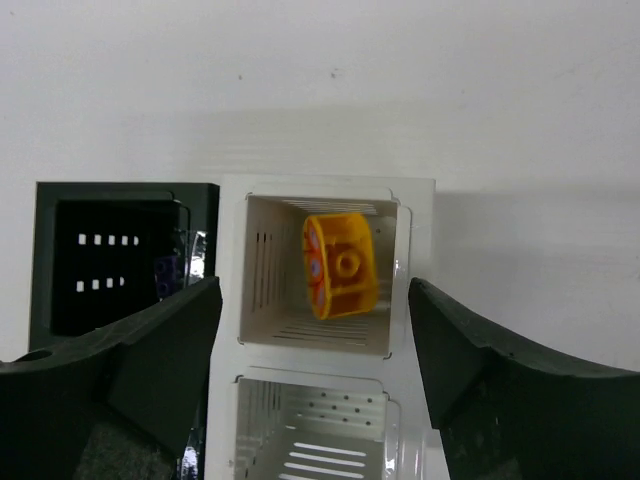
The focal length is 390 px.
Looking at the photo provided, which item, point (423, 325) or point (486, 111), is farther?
point (486, 111)

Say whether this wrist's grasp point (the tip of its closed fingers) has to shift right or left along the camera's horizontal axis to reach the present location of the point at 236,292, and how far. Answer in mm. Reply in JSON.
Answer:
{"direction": "left", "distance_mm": 40}

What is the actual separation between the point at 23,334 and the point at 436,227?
39.2 centimetres

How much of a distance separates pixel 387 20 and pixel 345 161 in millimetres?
121

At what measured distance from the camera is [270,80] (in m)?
0.335

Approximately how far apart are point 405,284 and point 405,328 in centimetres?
2.1

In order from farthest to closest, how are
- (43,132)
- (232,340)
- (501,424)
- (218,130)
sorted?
1. (43,132)
2. (218,130)
3. (232,340)
4. (501,424)

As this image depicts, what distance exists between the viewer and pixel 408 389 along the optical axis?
7.17 inches

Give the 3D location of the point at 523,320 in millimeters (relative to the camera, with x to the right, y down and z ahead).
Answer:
(147, 63, 294)

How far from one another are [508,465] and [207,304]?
10.1 cm

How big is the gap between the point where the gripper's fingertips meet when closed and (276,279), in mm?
96

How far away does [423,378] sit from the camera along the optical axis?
128 millimetres

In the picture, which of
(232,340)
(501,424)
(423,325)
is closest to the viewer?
(501,424)

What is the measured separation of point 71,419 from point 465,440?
0.080 metres

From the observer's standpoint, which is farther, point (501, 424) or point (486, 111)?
point (486, 111)

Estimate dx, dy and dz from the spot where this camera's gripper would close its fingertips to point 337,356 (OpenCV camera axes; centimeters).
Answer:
(1.0, 3.8, 3.8)

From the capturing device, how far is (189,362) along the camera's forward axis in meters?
0.118

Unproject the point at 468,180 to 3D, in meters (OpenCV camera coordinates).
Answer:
(0.109, -0.044, 0.305)

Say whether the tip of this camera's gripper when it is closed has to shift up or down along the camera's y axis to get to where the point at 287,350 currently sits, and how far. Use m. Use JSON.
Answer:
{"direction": "down", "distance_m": 0.036}

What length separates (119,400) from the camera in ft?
0.262

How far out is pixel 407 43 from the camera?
12.44 inches

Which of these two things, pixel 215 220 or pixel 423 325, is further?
pixel 215 220

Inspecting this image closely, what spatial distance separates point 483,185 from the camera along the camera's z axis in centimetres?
30.2

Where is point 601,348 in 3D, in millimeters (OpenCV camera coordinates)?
(200, 82, 285)

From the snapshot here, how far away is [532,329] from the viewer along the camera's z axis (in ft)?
0.962

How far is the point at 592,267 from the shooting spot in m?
0.287

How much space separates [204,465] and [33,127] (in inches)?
14.18
